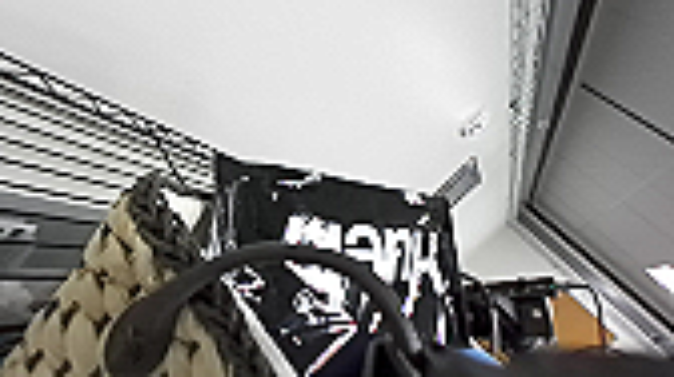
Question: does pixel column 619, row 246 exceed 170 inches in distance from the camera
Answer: No

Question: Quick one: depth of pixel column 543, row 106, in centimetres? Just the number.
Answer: 167.0

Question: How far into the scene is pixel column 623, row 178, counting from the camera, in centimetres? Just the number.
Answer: 214.6

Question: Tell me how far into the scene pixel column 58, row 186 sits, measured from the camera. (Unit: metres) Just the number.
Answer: 0.589

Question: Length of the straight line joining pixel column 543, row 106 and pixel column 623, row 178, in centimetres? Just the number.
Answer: 95.4

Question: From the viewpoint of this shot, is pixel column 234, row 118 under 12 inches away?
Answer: No

